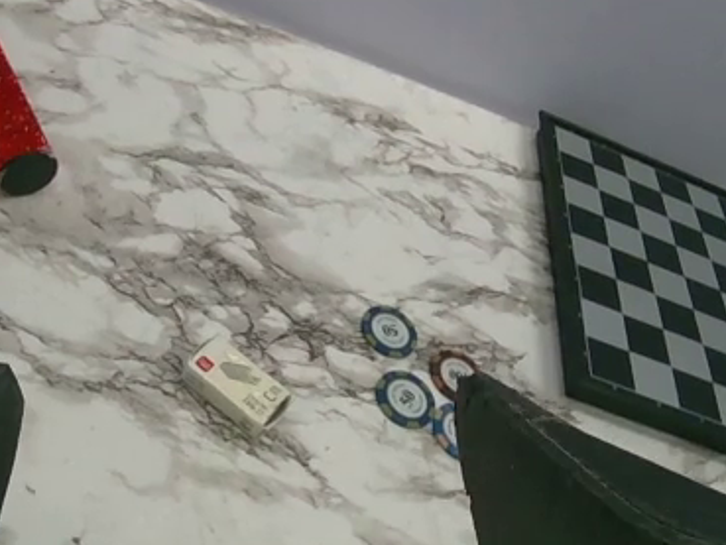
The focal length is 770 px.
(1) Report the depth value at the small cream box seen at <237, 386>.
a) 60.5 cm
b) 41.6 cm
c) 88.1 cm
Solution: b
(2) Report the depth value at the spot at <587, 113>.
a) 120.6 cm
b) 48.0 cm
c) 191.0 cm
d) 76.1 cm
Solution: d
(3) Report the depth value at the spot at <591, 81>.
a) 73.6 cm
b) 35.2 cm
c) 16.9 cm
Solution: a
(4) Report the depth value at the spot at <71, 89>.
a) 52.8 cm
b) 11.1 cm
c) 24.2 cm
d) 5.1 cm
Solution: a
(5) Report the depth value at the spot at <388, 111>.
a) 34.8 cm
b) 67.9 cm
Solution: b
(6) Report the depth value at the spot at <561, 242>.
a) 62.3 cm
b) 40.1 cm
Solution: a
